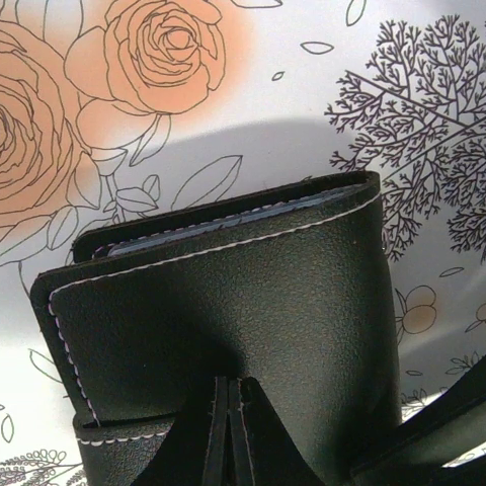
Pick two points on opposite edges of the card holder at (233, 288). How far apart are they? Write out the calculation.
Actual size ~ 8.1 cm
Edges: (54, 359), (392, 323)
Size in the image = sqrt((392 - 54)**2 + (359 - 323)**2) = 340 px
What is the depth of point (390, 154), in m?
0.111
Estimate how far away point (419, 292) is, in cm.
12.4
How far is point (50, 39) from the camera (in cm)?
8.8
